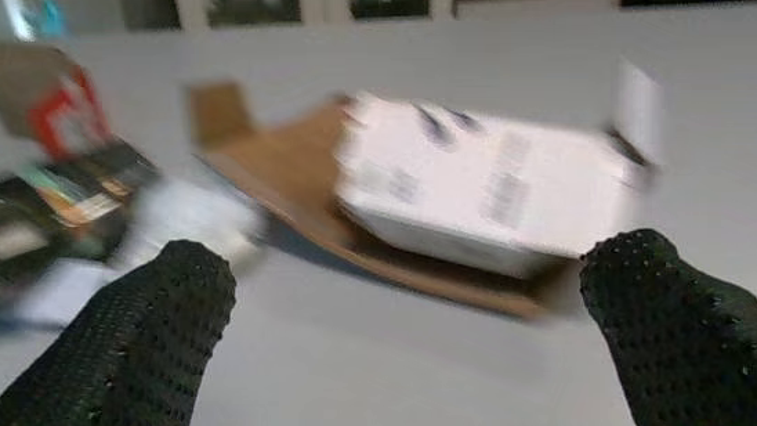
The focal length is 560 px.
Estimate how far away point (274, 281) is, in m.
0.230
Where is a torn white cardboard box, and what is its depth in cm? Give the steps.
Pixel: (500, 195)
Endpoints: (339, 198), (657, 161)
Apparent span = √((657 - 339)² + (198 - 161)²) = 320 px
True span ≈ 12.4 cm
Depth = focal length × true span / apparent span = 560 × 12.4 / 320 = 21.7 cm
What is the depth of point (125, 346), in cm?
6.6
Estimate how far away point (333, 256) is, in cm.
24.5
